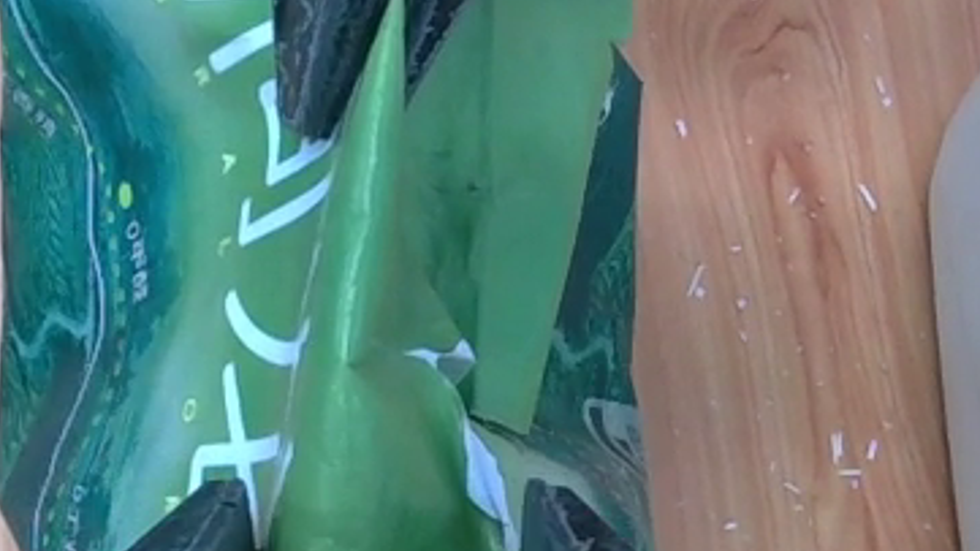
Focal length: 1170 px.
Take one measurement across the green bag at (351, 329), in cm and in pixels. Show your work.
Actual span ≈ 13.4 cm
Edges: (6, 329), (631, 329)
Span in the image = 631 - 6 = 625 px
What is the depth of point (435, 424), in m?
0.142
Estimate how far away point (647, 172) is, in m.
0.354
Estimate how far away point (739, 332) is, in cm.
34.8
